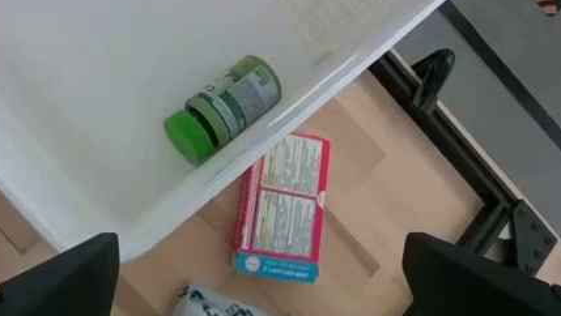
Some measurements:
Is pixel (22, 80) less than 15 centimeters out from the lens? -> Nope.
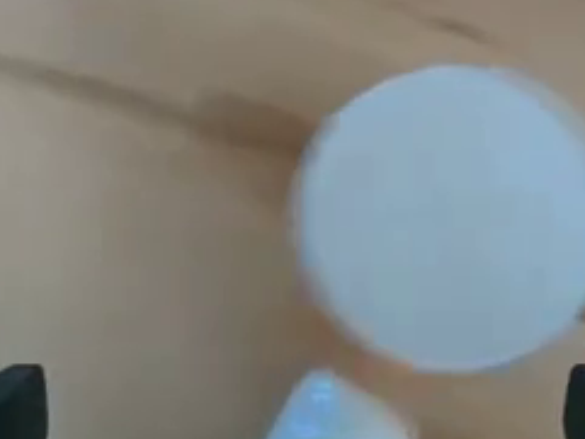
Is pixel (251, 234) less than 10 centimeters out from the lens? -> Nope.
